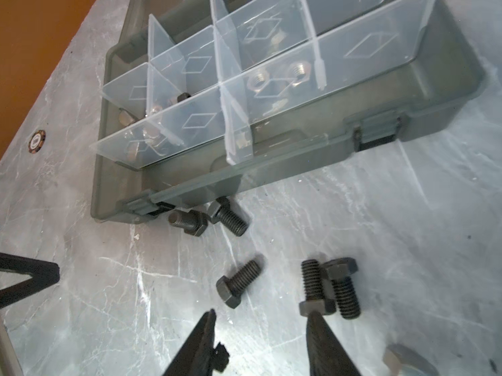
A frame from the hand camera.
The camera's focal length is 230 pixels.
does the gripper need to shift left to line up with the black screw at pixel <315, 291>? No
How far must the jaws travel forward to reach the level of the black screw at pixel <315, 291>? 46 mm.
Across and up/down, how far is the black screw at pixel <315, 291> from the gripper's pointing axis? Right 38 mm / down 36 mm.
